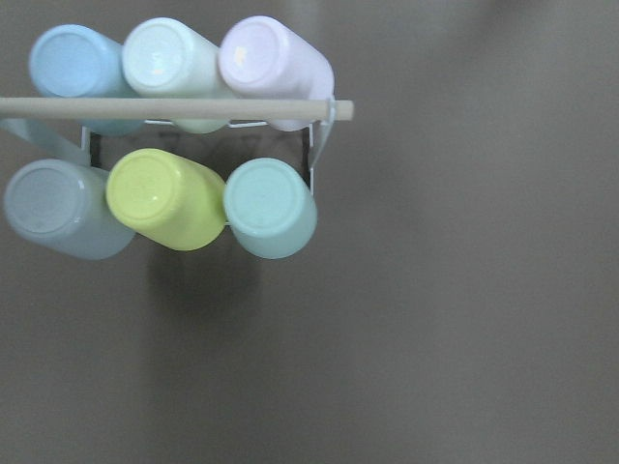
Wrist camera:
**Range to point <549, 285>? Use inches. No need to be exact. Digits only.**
19

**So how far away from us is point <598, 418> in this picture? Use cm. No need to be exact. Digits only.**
46

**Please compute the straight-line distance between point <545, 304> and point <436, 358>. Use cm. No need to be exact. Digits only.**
13

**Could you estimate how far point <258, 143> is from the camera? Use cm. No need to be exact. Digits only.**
49

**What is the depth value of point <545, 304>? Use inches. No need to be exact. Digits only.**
19

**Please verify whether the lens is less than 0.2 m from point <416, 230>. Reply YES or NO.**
NO

